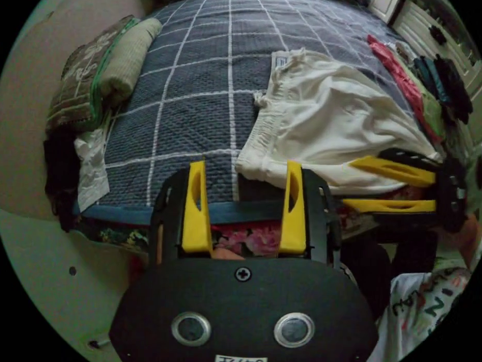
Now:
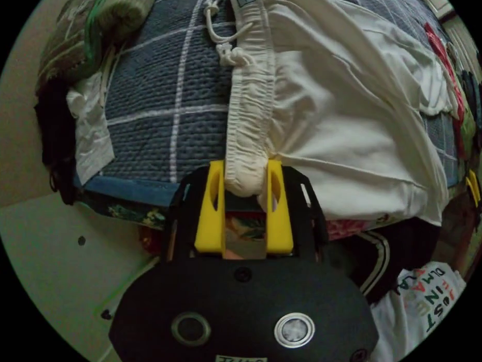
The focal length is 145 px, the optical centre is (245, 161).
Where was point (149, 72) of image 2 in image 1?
[136, 132]
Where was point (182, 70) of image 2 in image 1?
[156, 132]
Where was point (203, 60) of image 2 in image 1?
[170, 124]
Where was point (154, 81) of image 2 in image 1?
[139, 139]
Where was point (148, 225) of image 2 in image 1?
[130, 245]
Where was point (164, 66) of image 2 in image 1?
[145, 129]
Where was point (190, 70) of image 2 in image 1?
[161, 131]
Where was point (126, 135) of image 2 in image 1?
[119, 175]
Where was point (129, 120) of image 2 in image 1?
[121, 165]
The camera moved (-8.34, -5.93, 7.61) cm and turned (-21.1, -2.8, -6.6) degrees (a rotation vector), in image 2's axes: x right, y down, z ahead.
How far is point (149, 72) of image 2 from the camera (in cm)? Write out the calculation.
Match in image 1: (136, 132)
Lens distortion: too large to triangulate
Estimated depth ≈ 19.5 cm
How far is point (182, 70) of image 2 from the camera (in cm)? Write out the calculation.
Match in image 1: (156, 132)
Lens distortion: too large to triangulate
Estimated depth ≈ 19.0 cm
